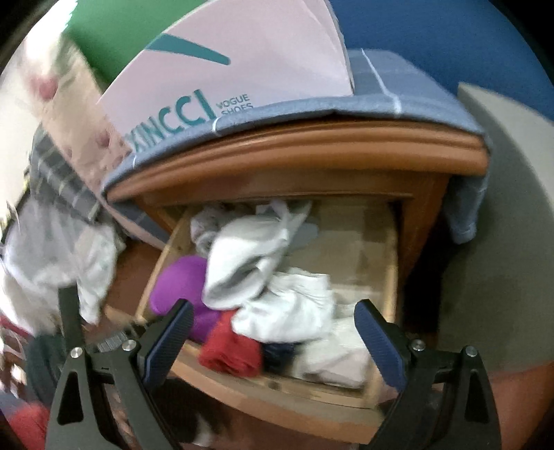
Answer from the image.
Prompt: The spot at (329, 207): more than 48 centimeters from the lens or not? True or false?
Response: false

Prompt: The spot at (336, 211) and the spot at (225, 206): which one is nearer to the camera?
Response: spot at (336, 211)

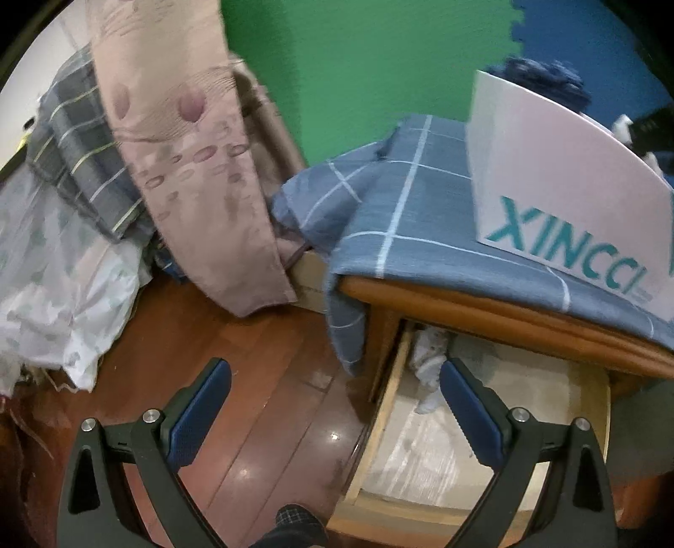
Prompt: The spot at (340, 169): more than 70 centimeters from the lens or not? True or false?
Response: false

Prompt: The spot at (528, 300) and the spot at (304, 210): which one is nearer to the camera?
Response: spot at (528, 300)

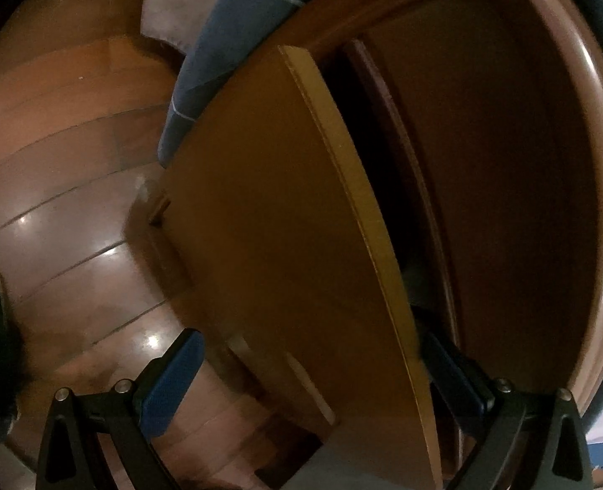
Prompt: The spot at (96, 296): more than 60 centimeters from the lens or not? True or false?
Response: false

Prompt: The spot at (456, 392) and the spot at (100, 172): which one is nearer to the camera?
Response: spot at (456, 392)

